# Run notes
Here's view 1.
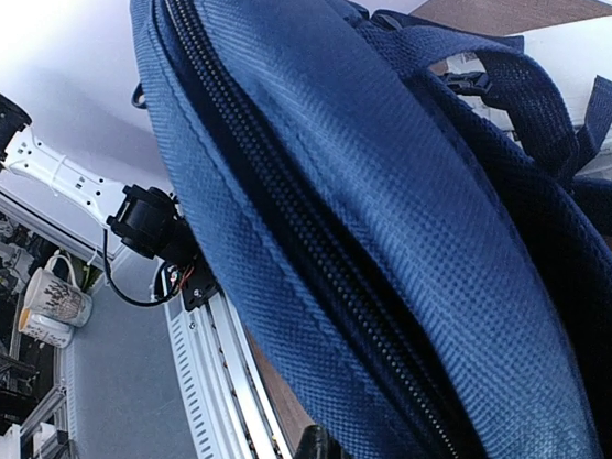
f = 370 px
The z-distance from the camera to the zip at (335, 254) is 68 mm.
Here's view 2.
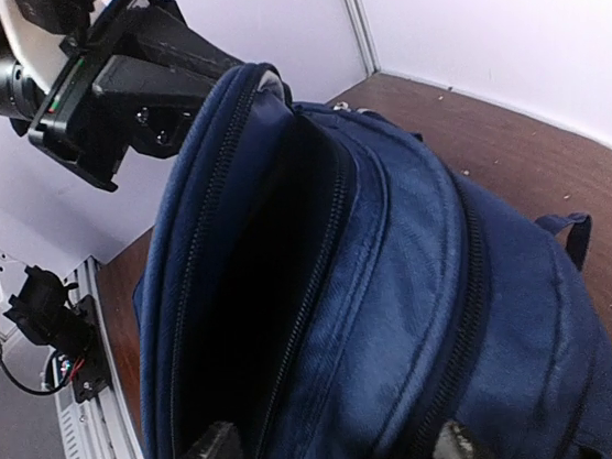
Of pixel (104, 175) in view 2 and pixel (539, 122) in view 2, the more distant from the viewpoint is pixel (539, 122) in view 2.
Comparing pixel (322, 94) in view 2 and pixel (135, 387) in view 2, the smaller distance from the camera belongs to pixel (135, 387) in view 2.
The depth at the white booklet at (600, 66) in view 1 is 230 mm.
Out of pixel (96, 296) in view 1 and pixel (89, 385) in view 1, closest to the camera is pixel (89, 385) in view 1.
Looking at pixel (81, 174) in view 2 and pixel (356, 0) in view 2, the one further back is pixel (356, 0) in view 2.
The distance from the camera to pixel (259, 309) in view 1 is 68 mm.
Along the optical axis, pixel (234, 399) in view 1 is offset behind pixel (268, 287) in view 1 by 335 mm.
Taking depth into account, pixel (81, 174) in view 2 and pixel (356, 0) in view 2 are 741 mm apart.
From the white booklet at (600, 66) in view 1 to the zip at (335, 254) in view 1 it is 330 mm.
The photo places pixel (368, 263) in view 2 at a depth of 110 mm.
